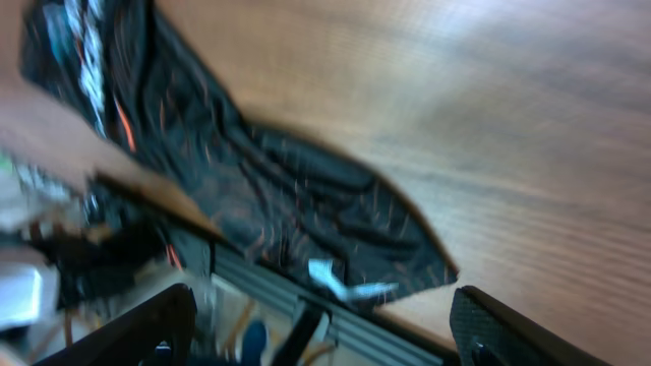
**Compute the lateral displacement of the fabric at 299,206 from the center of the fingertips. No need to be exact.**
Lining my fingers up with the fabric at 299,206 takes a sideways move of 3 cm left.

**How much approach distance remains between the fingertips and the fabric at 299,206? No need to be exact.**
Counting only the direction the gripper points, the fabric at 299,206 is ahead of the jaw tips by 24 cm.

